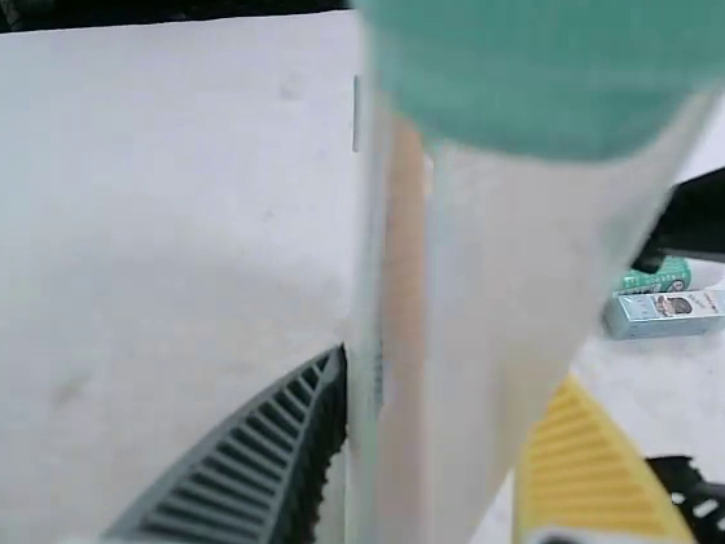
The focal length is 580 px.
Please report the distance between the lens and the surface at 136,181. 33.0 cm.
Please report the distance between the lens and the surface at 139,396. 24.8 cm.
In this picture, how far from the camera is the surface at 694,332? 28.1 cm.
